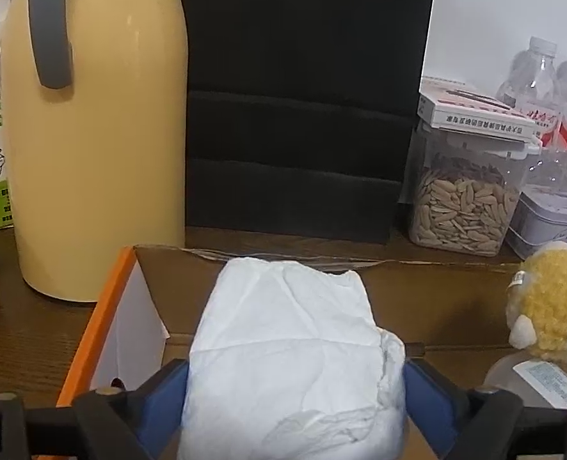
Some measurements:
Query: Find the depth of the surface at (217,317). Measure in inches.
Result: 6.2 inches
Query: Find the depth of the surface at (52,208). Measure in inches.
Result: 11.3 inches
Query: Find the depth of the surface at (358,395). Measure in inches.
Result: 5.1 inches
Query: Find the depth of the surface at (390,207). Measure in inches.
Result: 17.1 inches
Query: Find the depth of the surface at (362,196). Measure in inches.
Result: 17.0 inches
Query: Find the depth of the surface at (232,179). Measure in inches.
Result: 17.0 inches
